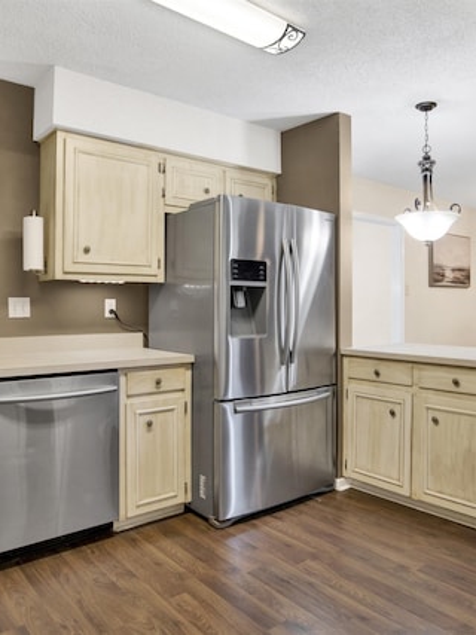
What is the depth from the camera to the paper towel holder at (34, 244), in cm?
266.0
